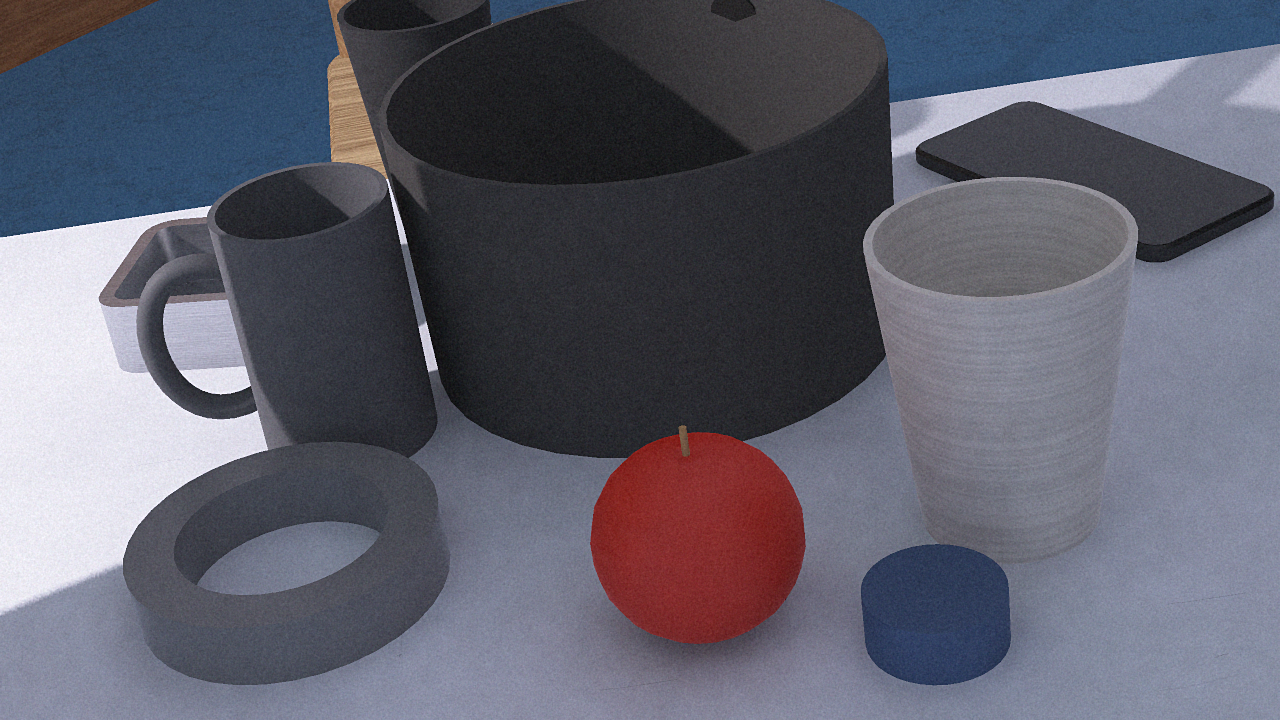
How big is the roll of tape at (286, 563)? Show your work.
Physical size ≈ 10.8 cm
Opposite edges: (132, 602), (443, 524)
Apparent size = √((443 - 132)² + (602 - 524)²) = 321 px
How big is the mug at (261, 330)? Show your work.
Physical size ≈ 10.5 cm
Opposite edges: (142, 356), (411, 298)
Apparent size = √((411 - 142)² + (356 - 298)²) = 275 px
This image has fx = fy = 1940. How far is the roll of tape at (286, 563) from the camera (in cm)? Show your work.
Distance = focal length × physical size / apparent size = 1940 × 10.8 / 321 = 65.3 cm
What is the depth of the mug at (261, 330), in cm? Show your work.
Distance = focal length × physical size / apparent size = 1940 × 10.5 / 275 = 74.1 cm
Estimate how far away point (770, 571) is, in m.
0.605
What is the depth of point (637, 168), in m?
0.884
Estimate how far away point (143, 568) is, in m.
0.671
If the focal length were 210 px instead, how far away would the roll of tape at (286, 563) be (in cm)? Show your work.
Distance = focal length × physical size / apparent size = 210 × 10.8 / 321 = 7.1 cm
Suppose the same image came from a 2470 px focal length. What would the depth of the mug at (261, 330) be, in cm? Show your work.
Distance = focal length × physical size / apparent size = 2470 × 10.5 / 275 = 94.3 cm
